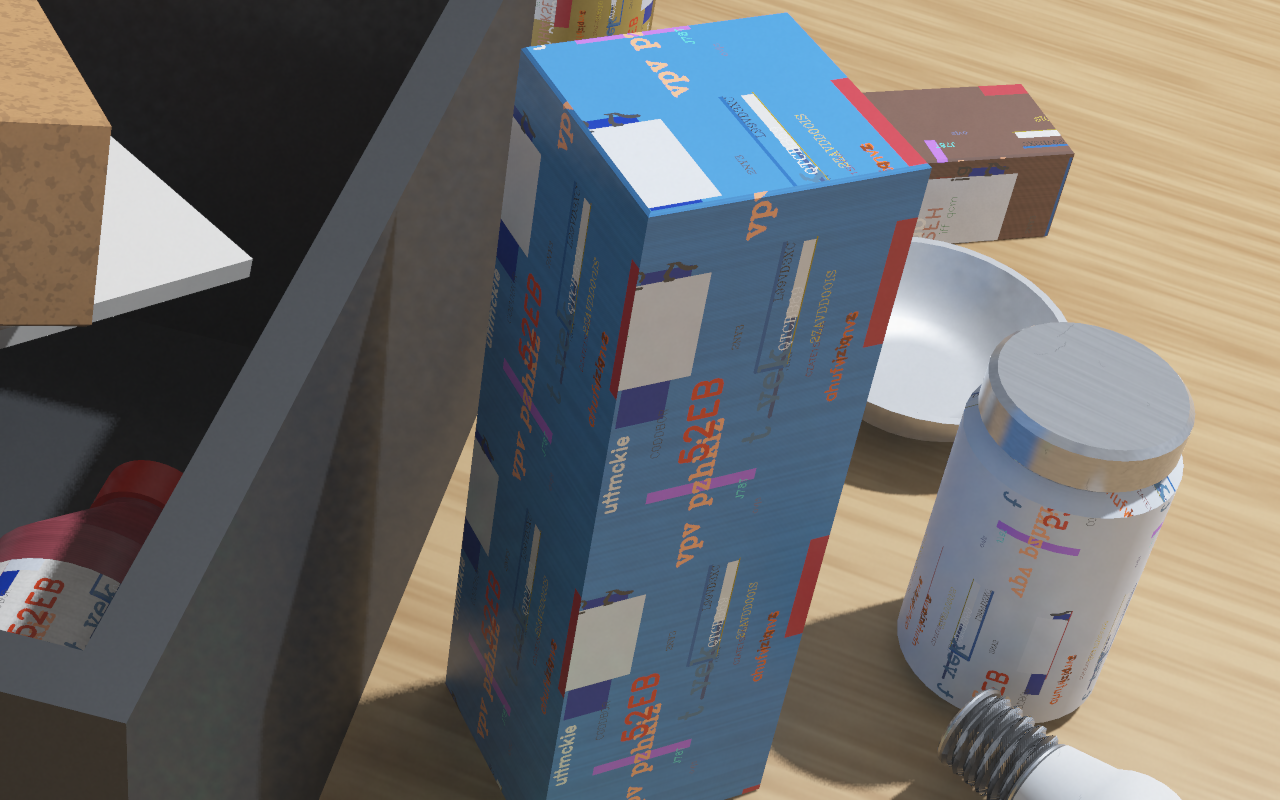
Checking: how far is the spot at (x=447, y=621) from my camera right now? approx. 60.6 cm
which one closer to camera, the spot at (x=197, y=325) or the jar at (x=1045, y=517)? the jar at (x=1045, y=517)
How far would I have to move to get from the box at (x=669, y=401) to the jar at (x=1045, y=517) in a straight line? approx. 14.1 cm
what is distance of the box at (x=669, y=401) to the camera approx. 45.2 cm
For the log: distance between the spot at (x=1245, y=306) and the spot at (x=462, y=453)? approx. 30.8 cm
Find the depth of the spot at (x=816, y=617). approx. 62.8 cm
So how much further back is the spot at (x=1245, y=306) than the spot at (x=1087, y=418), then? approx. 23.6 cm
